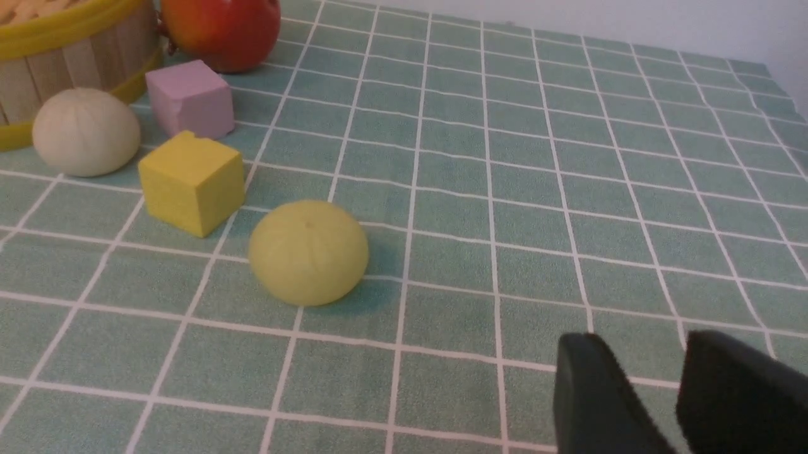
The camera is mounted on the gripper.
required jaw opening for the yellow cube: 54 mm
